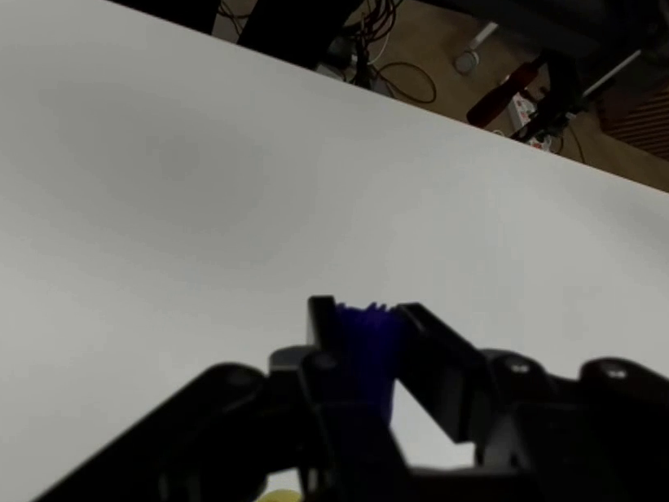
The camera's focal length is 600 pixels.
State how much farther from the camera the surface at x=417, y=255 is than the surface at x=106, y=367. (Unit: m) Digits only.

0.151

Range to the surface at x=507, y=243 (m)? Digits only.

0.514

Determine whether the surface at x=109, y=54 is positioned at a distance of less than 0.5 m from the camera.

Yes.

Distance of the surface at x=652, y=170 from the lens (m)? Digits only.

2.204

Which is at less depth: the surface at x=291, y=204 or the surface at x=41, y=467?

surface at x=41, y=467

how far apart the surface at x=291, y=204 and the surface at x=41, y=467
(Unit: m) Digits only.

0.230

